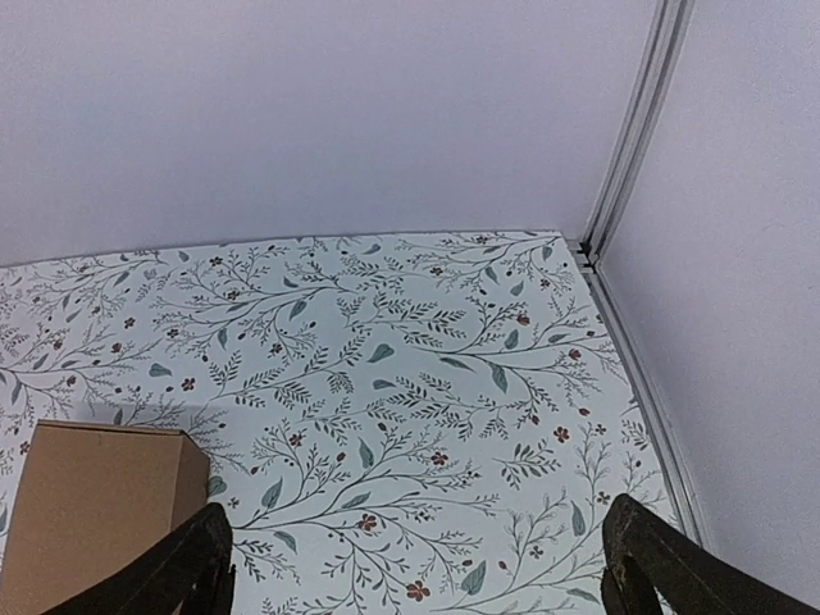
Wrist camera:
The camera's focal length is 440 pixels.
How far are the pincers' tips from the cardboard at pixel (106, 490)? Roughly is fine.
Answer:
My estimate: 339 millimeters.
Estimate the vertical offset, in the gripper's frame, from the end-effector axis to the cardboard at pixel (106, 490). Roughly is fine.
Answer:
It's 175 millimeters down in the gripper's frame.
